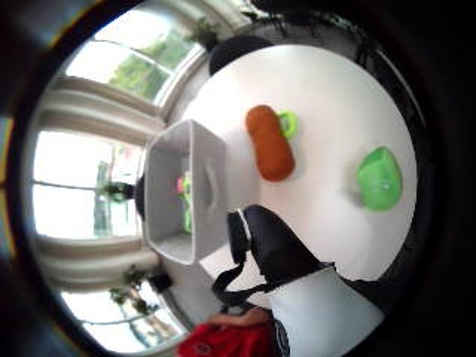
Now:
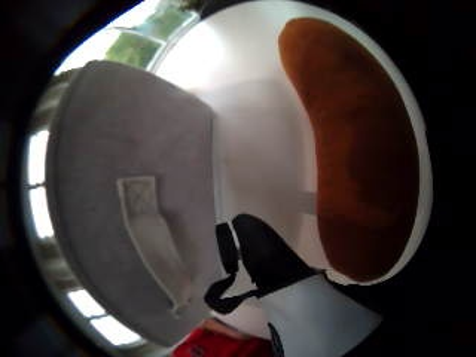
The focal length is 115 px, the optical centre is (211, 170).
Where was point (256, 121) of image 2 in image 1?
[239, 142]
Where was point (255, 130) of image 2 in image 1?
[238, 146]
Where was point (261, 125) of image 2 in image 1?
[240, 144]
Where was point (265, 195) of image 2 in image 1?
[245, 170]
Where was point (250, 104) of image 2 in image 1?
[236, 136]
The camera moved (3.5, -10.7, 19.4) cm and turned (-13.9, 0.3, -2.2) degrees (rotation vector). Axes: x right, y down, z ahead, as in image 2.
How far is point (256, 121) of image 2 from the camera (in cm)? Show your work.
In image 1: (239, 142)
Lens distortion: too large to triangulate
Depth by eye ≈ 12.8 cm
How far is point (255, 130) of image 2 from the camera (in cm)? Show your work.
In image 1: (238, 146)
Lens distortion: small
Corrected for the turn = (238, 146) rotated by (13.9, -0.3, 2.2) degrees = (241, 116)
Disparity in x = 241 - 255 = -14 px
Pixels from centre = 241 - 211 = 30 px
Depth = (focal length × move right - pixels from centre × move ahead) / disparity = (115 × 3.5 - 30 × 19.4) / (-14) = (402.5 - 582) / (-14) = -179.5 / (-14) = 12.8 cm
